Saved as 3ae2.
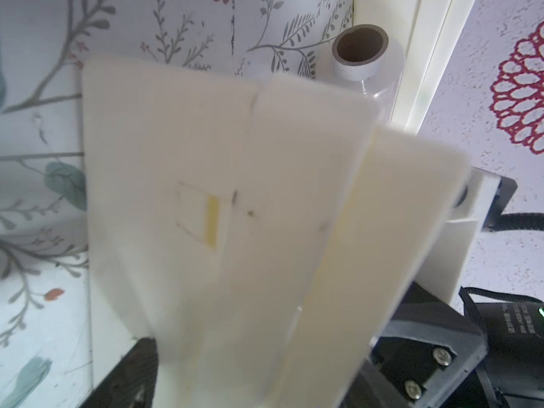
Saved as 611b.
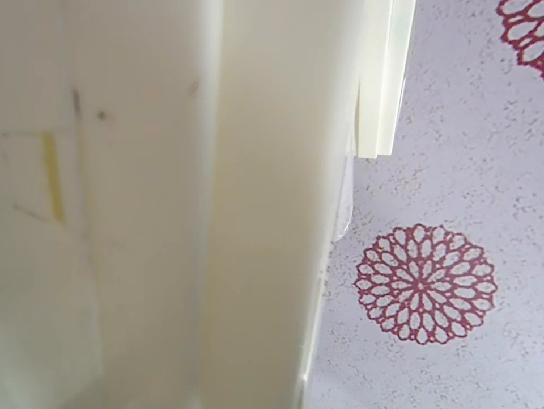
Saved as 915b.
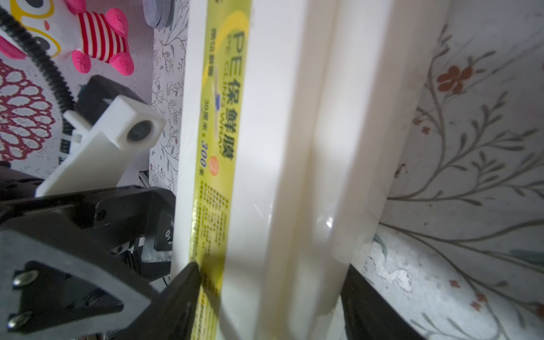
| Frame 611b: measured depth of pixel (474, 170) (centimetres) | 60.4 |
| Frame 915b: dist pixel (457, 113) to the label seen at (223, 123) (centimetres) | 11.5 |
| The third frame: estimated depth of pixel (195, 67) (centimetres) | 8.8 |
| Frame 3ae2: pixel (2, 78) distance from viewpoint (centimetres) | 6.1 |
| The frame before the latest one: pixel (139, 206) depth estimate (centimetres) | 5.8 |
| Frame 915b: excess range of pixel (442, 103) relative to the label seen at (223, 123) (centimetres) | 2.5 |
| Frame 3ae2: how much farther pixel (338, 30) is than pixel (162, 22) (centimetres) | 14.3 |
